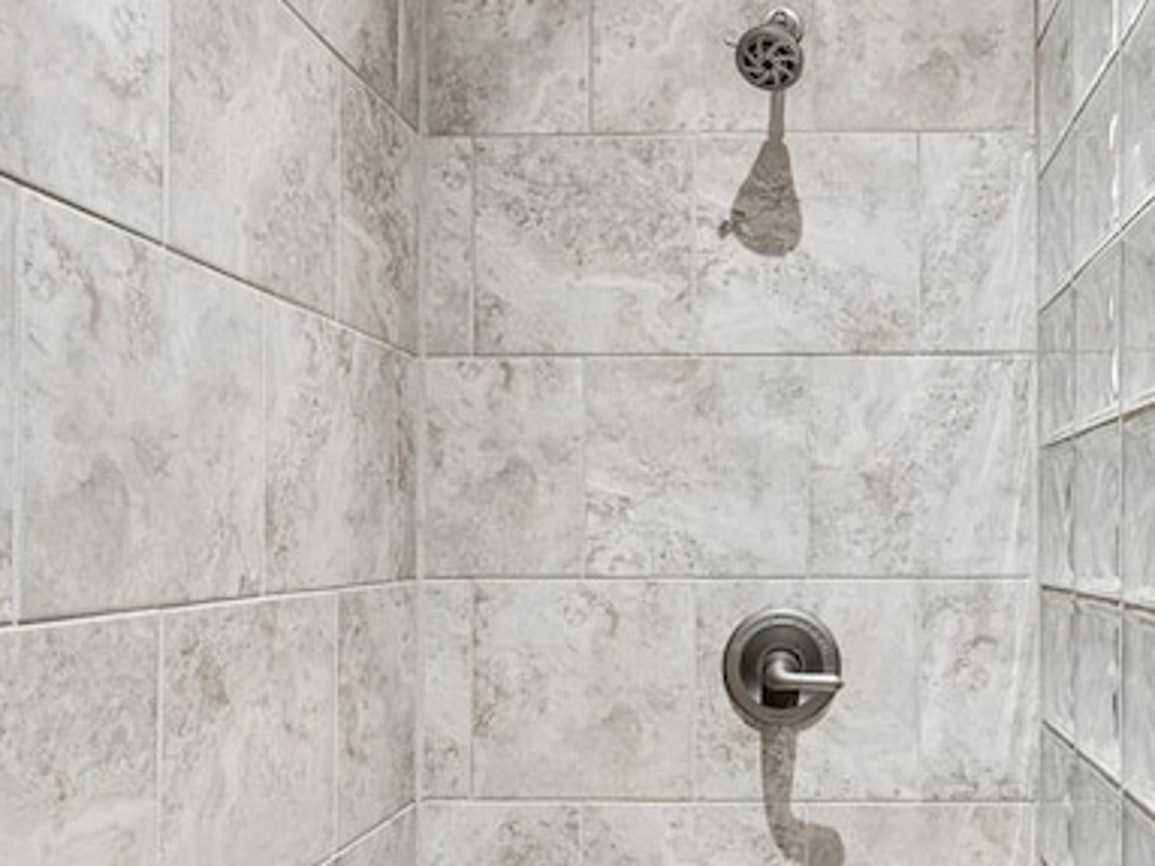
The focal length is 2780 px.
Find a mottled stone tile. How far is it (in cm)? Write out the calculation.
Position in the image: (134, 423)
Endpoints: (110, 227), (155, 601)
Span in pixels = √((155 − 110)² + (601 − 227)²) = 377 px
Actual span ≈ 30.0 cm
Depth = focal length × actual span / span in pixels = 2780 × 30.0 / 377 = 221.2 cm
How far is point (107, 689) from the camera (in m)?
2.161
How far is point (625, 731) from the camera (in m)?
3.286
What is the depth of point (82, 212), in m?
2.115
